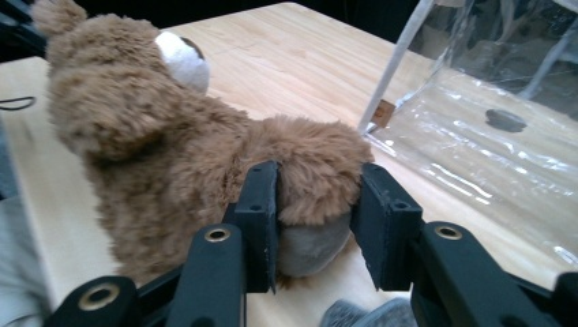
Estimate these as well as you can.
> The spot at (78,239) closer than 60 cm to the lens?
yes
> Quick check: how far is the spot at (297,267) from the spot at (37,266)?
~32.8 cm
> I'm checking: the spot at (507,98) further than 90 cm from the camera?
no
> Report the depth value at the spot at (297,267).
~12.7 cm
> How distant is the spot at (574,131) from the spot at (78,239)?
~58.0 cm
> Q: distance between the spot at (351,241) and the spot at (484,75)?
~38.3 cm
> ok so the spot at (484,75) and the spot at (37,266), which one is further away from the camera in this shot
the spot at (484,75)
